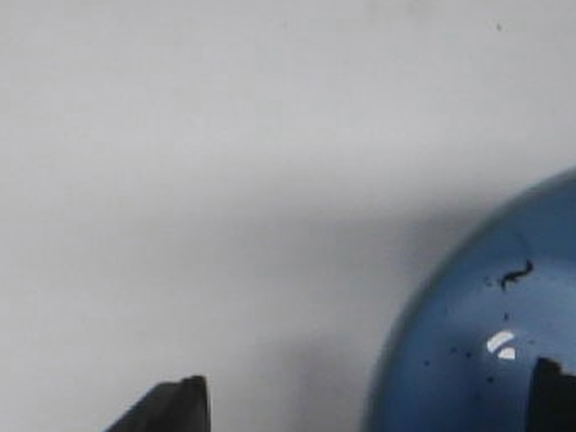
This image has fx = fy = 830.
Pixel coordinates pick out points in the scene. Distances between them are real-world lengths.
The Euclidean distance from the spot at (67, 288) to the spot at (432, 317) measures 0.074 m.
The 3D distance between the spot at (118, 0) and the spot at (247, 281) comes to 0.064 m.
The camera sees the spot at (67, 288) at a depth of 0.174 m.
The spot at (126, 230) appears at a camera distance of 0.174 m.
